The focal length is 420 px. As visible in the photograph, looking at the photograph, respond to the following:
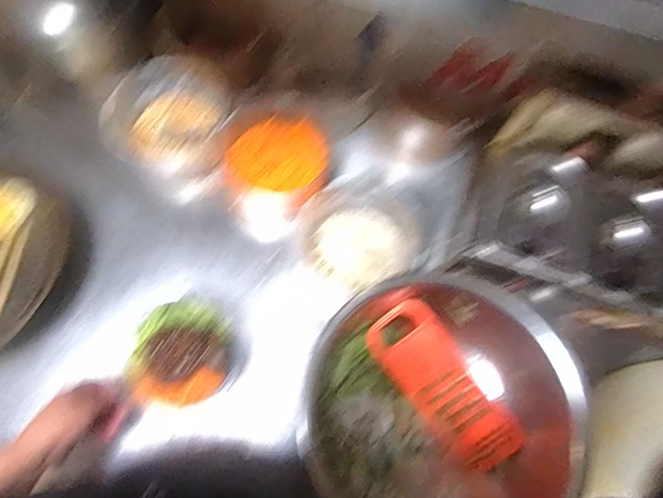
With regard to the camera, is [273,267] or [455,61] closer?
[273,267]

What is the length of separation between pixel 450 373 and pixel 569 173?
0.990 feet

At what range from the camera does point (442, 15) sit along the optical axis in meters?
0.70

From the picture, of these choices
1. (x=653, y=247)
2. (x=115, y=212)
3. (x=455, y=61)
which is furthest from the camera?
(x=455, y=61)

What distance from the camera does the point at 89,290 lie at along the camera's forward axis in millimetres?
630

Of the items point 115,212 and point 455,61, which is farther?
point 455,61

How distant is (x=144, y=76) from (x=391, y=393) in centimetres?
62.0

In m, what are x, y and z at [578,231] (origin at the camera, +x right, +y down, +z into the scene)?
(0.304, -0.021, 0.531)

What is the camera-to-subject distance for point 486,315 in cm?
59.7

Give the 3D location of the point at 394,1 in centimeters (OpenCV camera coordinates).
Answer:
(10.2, -40.2, 68.9)

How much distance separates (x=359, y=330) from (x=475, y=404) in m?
0.18

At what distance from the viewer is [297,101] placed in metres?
0.68

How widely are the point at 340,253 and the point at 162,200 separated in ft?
0.98

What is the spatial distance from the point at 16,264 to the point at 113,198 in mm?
172

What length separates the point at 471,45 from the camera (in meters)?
0.71

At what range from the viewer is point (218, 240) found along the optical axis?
67.0 cm

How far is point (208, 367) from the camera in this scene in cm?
53.4

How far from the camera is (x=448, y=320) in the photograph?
609 mm

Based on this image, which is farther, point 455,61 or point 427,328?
point 455,61

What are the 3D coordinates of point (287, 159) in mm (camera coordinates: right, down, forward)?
(-72, -145, 682)

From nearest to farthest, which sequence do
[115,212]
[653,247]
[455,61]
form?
[653,247] < [115,212] < [455,61]

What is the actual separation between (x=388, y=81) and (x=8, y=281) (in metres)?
0.67

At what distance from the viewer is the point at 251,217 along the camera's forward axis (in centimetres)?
67.7
